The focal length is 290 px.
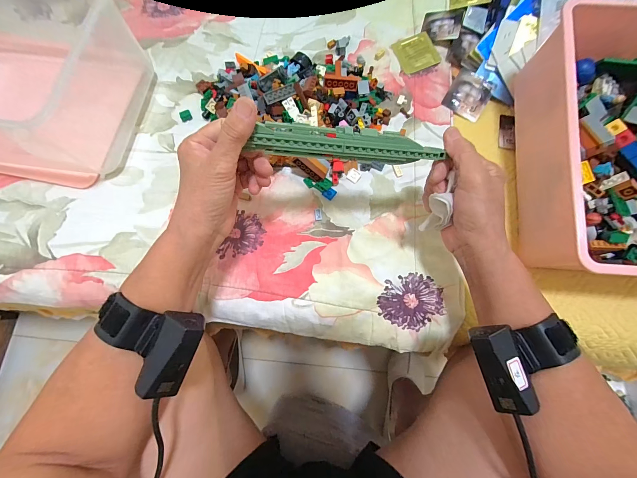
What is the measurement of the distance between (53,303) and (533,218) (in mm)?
633

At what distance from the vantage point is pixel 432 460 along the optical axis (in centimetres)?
35.3

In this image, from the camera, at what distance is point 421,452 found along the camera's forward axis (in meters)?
0.37

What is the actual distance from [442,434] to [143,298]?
14.49 inches

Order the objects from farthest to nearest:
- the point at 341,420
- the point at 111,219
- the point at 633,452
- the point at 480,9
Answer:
the point at 341,420, the point at 480,9, the point at 111,219, the point at 633,452

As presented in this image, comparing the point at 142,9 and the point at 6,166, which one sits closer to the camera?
the point at 6,166

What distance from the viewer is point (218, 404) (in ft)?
1.21

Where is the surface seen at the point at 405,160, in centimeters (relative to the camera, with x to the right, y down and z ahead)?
(8.5, -7.7, 28.5)

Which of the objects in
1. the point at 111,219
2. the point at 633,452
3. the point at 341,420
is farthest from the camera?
the point at 341,420

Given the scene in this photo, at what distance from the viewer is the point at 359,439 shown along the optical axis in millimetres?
584

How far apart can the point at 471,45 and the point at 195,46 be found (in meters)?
0.44

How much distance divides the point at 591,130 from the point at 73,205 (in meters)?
0.66

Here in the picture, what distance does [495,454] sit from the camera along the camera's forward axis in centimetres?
30.4

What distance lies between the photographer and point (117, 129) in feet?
1.42

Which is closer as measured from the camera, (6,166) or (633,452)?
(633,452)

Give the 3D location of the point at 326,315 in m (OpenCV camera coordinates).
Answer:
(0.010, 0.097, 0.373)

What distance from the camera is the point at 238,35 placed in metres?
0.49

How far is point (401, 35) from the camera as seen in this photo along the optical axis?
0.48 meters

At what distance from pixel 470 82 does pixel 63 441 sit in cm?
61.6

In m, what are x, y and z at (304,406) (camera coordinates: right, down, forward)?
(-0.030, 0.364, 0.635)

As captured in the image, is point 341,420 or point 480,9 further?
point 341,420

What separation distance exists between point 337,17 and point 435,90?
0.699 ft

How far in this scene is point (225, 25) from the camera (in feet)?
1.63
